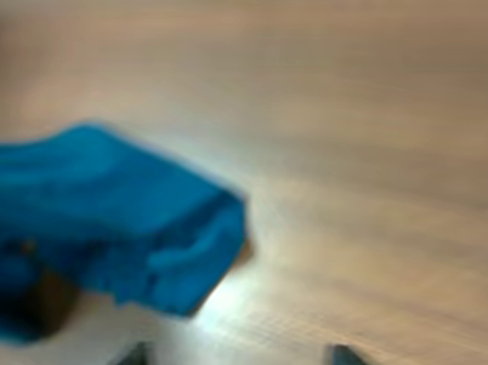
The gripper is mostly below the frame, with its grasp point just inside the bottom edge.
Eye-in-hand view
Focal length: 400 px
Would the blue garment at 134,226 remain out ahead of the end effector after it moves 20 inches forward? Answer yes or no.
No
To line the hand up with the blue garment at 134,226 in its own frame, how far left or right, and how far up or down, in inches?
Left: 5.2 inches, down: 4.8 inches
